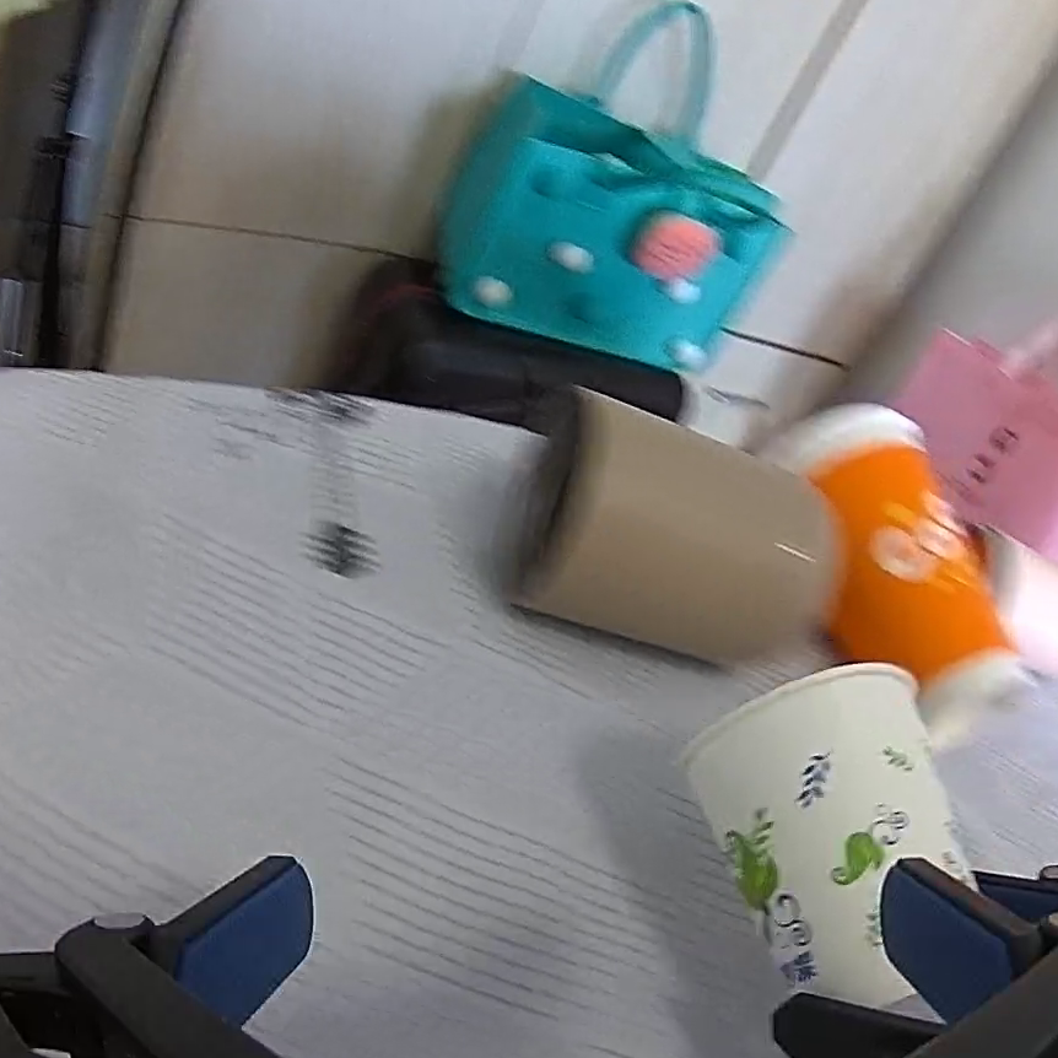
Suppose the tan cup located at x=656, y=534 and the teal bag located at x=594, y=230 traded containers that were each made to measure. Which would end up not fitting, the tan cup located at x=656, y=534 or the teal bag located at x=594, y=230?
the teal bag
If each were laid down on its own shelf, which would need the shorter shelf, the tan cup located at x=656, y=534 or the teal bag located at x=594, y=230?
the tan cup
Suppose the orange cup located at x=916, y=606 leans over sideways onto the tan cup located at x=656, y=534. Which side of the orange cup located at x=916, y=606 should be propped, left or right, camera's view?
left
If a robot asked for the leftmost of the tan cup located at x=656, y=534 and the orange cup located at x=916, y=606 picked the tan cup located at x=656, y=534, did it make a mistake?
no
